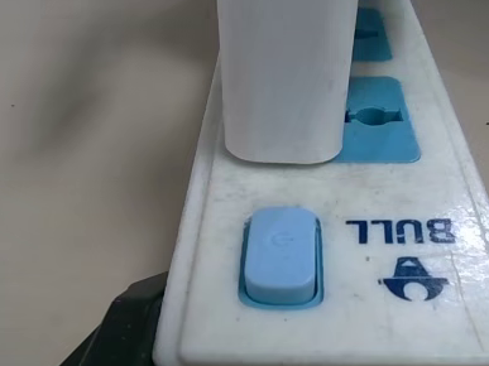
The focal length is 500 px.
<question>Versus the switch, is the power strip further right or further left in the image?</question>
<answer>right</answer>
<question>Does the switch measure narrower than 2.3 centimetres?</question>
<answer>yep</answer>
